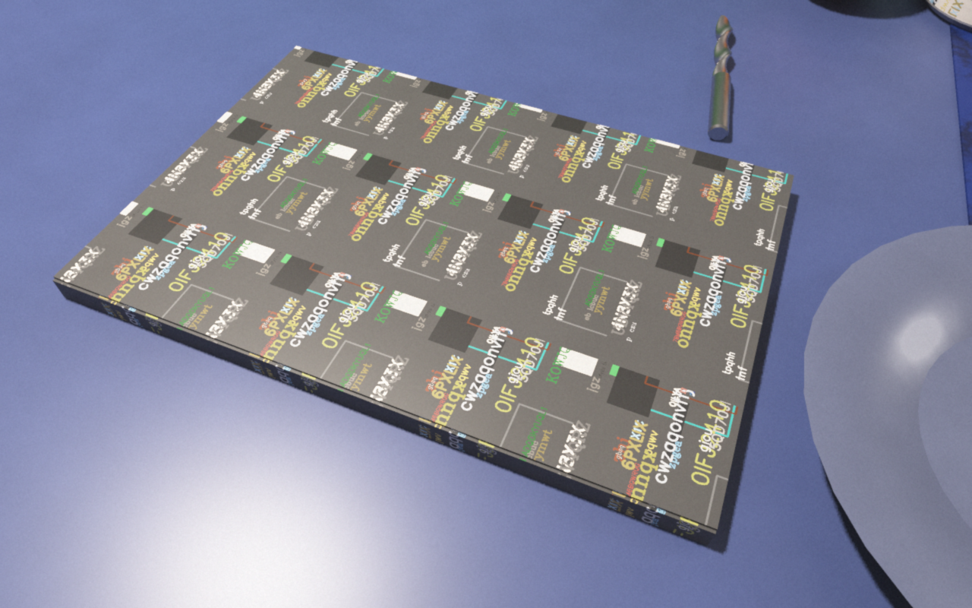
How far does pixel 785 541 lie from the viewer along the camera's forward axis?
0.204 metres

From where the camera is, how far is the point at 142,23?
0.370m

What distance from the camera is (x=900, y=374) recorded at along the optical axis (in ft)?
0.754

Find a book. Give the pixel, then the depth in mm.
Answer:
(466, 276), 252 mm

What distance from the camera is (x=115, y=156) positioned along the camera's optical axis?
0.304m

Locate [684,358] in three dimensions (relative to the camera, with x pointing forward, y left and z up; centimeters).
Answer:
(23.1, -6.4, -1.8)

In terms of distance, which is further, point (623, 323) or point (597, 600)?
point (623, 323)

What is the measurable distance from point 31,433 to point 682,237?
228mm

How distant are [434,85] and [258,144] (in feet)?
0.271

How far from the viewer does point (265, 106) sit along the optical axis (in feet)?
1.022

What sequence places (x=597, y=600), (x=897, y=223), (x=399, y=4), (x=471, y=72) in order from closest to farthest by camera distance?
(x=597, y=600), (x=897, y=223), (x=471, y=72), (x=399, y=4)

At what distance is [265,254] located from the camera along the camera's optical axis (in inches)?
10.13

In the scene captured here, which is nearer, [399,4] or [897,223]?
[897,223]

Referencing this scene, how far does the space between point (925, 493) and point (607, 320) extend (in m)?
0.104

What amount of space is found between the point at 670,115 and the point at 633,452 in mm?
180

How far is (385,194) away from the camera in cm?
27.7

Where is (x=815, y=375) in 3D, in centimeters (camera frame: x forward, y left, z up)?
(21.9, -10.1, -2.2)

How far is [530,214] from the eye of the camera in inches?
10.69
